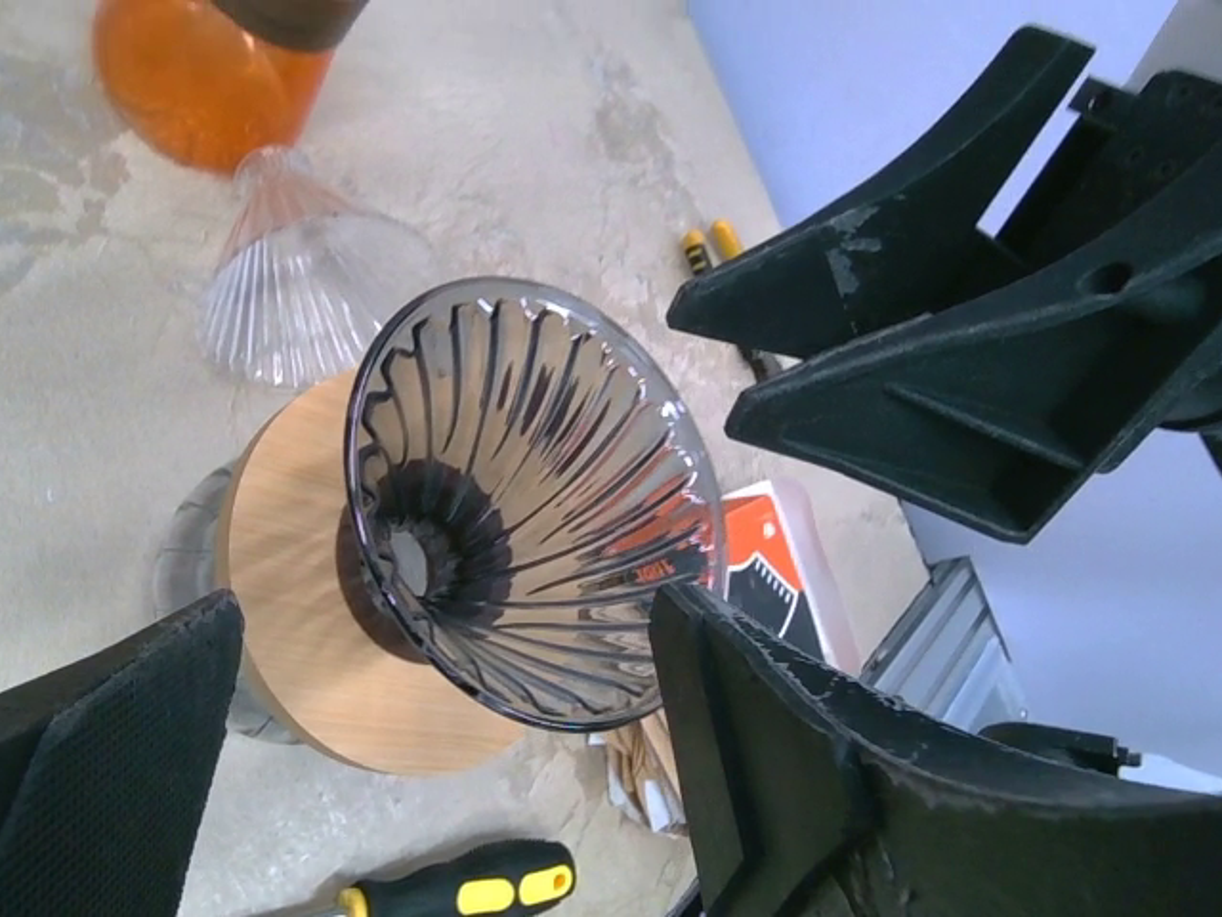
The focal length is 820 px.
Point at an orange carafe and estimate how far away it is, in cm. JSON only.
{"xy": [214, 65], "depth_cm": 30.2}
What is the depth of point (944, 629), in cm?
65.5
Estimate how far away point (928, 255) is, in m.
0.229
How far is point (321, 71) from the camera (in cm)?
32.5
